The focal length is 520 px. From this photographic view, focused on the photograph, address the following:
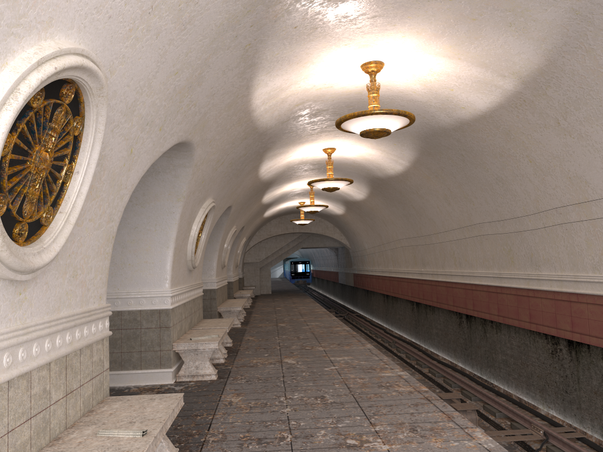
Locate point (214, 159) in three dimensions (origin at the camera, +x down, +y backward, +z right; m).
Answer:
(-0.92, -7.15, -1.19)

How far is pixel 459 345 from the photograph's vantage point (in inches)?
480

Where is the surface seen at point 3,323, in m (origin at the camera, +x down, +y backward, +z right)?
(0.49, -2.60, -1.48)

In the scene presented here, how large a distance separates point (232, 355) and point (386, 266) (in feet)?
36.1

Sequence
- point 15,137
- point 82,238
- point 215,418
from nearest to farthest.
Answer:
point 15,137 < point 82,238 < point 215,418

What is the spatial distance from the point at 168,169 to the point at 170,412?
343cm

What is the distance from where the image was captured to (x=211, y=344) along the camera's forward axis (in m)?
6.99

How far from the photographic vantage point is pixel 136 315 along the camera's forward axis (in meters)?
6.89

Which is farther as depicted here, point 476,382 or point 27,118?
point 476,382

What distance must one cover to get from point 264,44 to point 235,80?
53cm

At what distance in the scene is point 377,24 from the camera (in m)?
5.51

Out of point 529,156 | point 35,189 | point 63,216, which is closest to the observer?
point 35,189

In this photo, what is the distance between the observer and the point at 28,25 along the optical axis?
2.21m

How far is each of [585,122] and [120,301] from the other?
609cm

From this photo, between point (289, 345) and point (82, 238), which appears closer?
point (82, 238)

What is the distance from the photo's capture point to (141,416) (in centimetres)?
355

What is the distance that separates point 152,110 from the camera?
4.09 metres

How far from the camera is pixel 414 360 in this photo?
1322 centimetres

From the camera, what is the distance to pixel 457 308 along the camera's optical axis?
11.9 metres

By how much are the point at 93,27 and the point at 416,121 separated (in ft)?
22.1

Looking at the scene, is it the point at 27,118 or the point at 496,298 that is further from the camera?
the point at 496,298

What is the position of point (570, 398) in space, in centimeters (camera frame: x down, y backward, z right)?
(255, -769, 396)

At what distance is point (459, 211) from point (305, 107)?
4533 millimetres
